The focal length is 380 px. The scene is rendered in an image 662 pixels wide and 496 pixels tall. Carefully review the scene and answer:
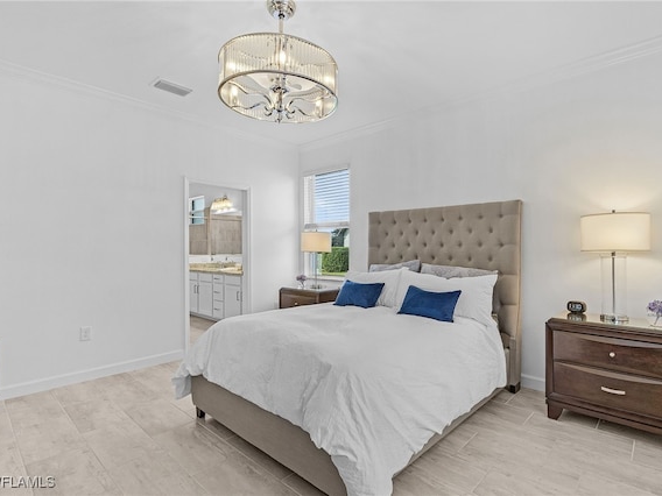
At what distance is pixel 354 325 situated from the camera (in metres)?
2.49

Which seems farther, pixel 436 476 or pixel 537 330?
pixel 537 330

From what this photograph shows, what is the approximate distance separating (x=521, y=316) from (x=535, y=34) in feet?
7.33

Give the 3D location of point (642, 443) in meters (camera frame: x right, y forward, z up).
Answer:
(1.94, 2.29, -1.22)

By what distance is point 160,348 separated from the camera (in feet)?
13.4

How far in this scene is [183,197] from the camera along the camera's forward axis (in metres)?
4.24

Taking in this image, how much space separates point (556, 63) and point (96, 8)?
328 cm

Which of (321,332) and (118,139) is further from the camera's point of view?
(118,139)

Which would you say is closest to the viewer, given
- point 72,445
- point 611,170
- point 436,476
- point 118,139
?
point 436,476

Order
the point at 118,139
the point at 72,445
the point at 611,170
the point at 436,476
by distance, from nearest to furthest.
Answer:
the point at 436,476
the point at 72,445
the point at 611,170
the point at 118,139

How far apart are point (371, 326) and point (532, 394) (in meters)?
1.73

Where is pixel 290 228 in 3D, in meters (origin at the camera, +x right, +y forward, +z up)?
(-0.56, 5.41, 0.27)

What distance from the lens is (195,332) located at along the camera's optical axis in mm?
5547

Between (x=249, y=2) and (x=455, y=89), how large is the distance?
1.98 m

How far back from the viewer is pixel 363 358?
1877 mm

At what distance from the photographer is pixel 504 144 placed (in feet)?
11.3

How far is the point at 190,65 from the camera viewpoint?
3.12 m

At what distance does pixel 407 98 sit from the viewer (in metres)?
3.68

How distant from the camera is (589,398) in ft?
8.18

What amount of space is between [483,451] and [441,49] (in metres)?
2.73

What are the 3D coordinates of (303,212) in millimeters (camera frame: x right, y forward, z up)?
(-384, 5440, 506)

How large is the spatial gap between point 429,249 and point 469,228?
0.46 meters

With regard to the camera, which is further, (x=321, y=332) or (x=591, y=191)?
(x=591, y=191)
